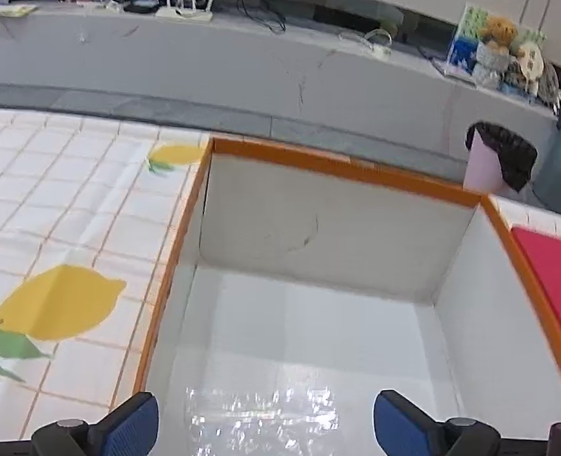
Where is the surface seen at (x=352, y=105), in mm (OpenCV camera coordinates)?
(262, -450, 1727)

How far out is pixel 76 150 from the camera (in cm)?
50.4

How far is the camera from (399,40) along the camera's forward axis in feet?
6.124

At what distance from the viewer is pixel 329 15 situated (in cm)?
181.7

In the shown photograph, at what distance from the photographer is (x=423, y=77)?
165.7cm

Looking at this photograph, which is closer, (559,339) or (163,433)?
(559,339)

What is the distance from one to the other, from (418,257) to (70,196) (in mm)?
319

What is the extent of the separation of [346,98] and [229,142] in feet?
4.821

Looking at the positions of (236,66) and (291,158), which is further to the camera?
(236,66)

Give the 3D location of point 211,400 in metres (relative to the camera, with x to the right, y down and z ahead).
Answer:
(-0.043, 0.107, 0.288)

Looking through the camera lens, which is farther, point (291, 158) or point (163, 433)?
point (291, 158)

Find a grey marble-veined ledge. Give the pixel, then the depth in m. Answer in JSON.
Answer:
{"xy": [132, 44], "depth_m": 1.605}

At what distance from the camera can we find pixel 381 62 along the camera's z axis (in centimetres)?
163.6

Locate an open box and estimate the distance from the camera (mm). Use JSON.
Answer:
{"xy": [329, 234], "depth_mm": 373}

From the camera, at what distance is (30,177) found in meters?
0.448

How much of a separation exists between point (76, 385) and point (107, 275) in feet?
0.345

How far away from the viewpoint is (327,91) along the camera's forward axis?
1.703 metres

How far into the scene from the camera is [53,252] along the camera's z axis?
1.202ft

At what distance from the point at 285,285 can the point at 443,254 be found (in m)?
0.132

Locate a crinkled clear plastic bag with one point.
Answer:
[256,436]
